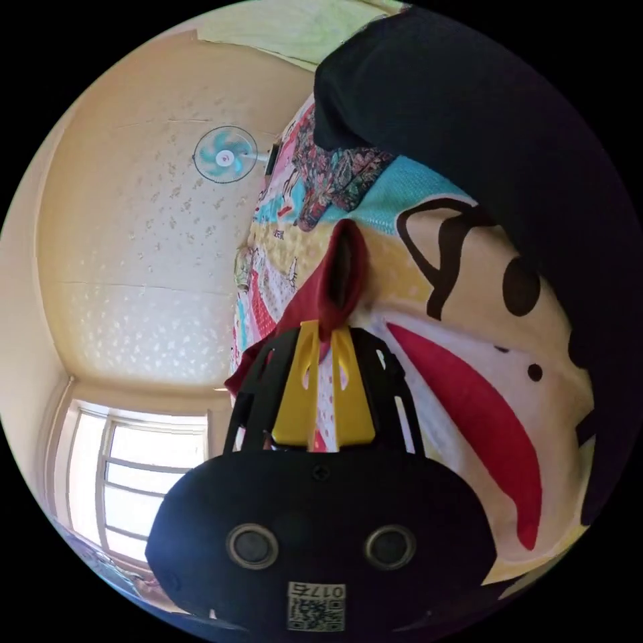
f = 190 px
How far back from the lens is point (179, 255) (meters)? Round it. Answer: That's 1.06 m.
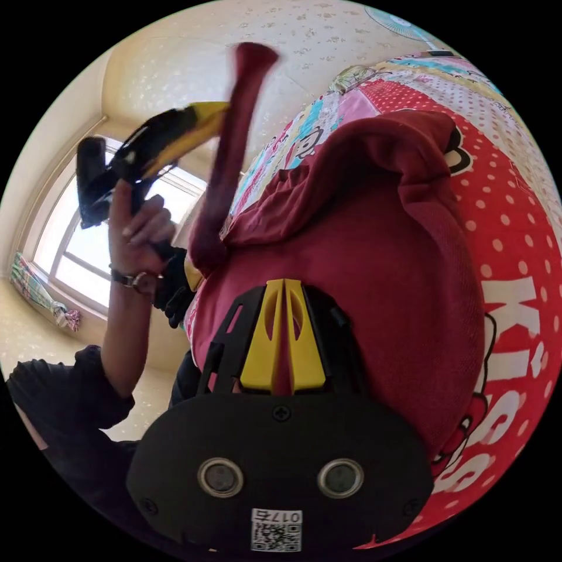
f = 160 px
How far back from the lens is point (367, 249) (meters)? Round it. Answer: That's 0.09 m.
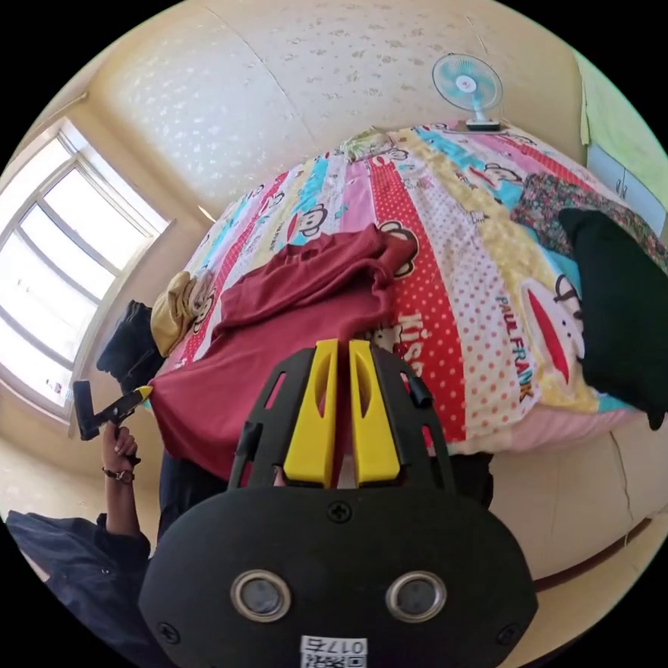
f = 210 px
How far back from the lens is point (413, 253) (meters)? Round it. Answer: That's 0.39 m.
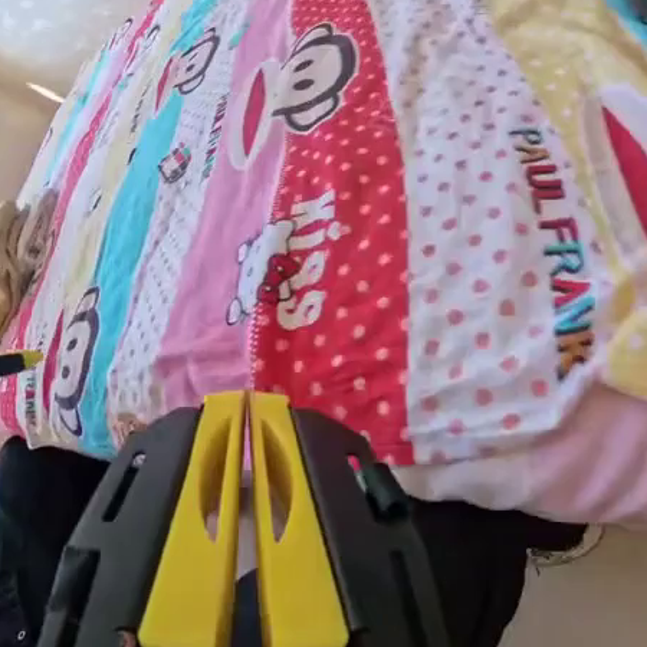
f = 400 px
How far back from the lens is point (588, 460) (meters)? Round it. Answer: That's 0.16 m.
